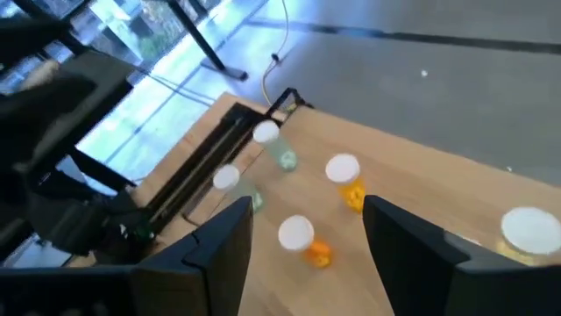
Prompt: Going by depth from the camera, is the spot at pixel column 377, row 57 the nearer one relative to the spot at pixel column 224, row 96?
Options: Yes | No
Response: No

Prompt: What's the camera-distance offset of the spot at pixel column 448, row 23 beyond the spot at pixel column 440, row 191?
Options: 0.940 m | 1.520 m | 2.458 m
Response: 1.520 m

Prompt: Please estimate how far the spot at pixel column 508, row 200 lies from the spot at pixel column 440, row 191.
Options: 0.032 m | 0.048 m
Response: 0.048 m

Prompt: Depth to the spot at pixel column 508, row 200, please.
Options: 0.113 m | 0.223 m
Response: 0.223 m

